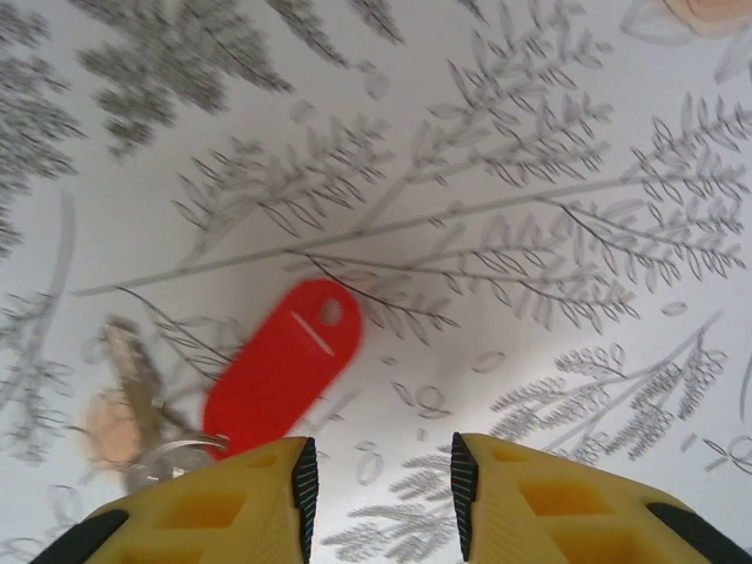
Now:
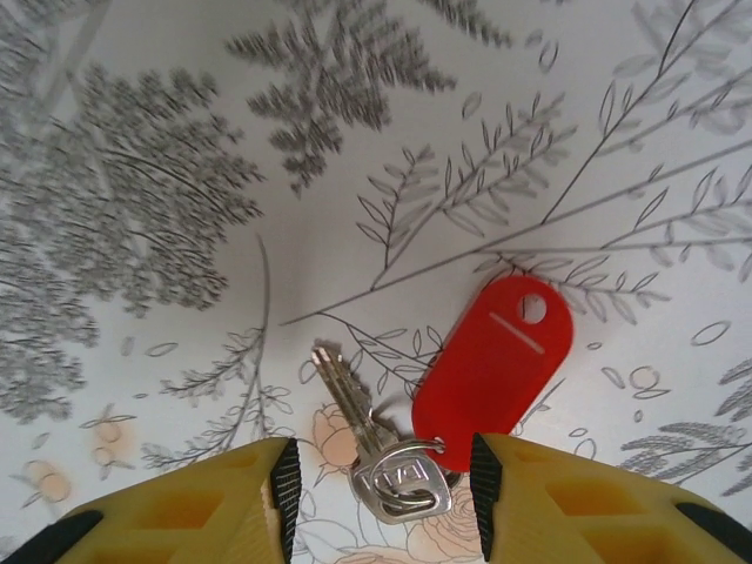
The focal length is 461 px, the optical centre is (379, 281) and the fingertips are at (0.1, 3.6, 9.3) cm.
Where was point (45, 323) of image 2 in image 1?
out of view
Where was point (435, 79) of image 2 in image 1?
[272, 79]
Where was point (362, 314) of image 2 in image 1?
[166, 296]
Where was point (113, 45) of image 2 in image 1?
out of view
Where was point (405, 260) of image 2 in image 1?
[220, 248]
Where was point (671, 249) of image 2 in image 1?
[463, 279]
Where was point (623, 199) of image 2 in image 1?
[427, 226]
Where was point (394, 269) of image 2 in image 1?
[207, 255]
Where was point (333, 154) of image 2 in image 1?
[161, 127]
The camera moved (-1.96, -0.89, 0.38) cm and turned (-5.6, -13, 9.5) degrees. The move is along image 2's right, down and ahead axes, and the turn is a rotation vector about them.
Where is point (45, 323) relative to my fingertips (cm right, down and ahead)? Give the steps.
Match in image 1: out of view, so can't triangulate
Depth by eye ≈ 12.1 cm
Right of the camera = (x − centre x) × depth ÷ focal length = (45 − 379) × 12.1 ÷ 461 = -8.8 cm
Down from the camera = (y − centre y) × depth ÷ focal length = (323 − 281) × 12.1 ÷ 461 = 1.1 cm
Offset = (right, down, depth) − fingertips = (-8.8, 1.1, 12.1) − (0.1, 3.6, 9.3) = (-8.9, -2.5, 2.8) cm
If I closed now, would that point be between the fingertips? no
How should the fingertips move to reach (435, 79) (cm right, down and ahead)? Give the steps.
Match in image 1: (272, 79)
Lens distortion: small
Corrected for the turn = (272, 79) rotated by (5.6, 13, -9.5) degrees = (340, 44)
Disparity in x = 340 − 435 = -95 px
Pixels from centre = 340 − 379 = -39 px
Depth = (focal length × move right − pixels from centre × move ahead) ÷ disparity = (461 × (-1.96) − (-39) × 0.38) ÷ (-95) = (-903.56 − (-14.82)) ÷ (-95) = -888.74 ÷ (-95) = 9.4 cm
Right of the camera = (x − centre x) × depth ÷ focal length = (435 − 379) × 9.4 ÷ 461 = 1.1 cm
Down from the camera = (y − centre y) × depth ÷ focal length = (79 − 281) × 9.4 ÷ 461 = -4.1 cm
Offset = (right, down, depth) − fingertips = (1.1, -4.1, 9.4) − (0.1, 3.6, 9.3) = (1.0, -7.7, 0.1) cm
If I closed now, would that point be between the fingertips? no
